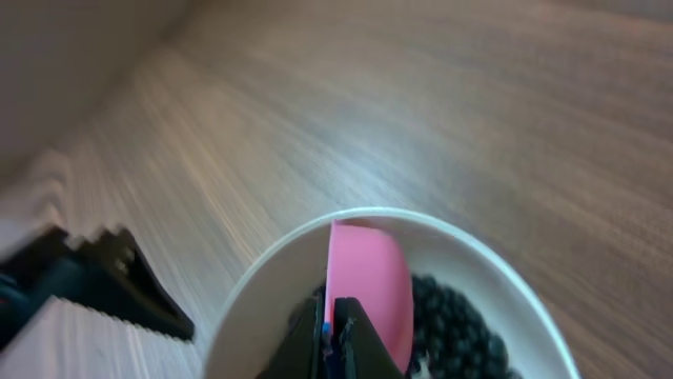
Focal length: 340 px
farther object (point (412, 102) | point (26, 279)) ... point (412, 102)
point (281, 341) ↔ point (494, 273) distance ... 13.7 cm
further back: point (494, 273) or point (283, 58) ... point (283, 58)
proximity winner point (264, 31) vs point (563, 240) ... point (563, 240)
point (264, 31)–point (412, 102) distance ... 30.4 cm
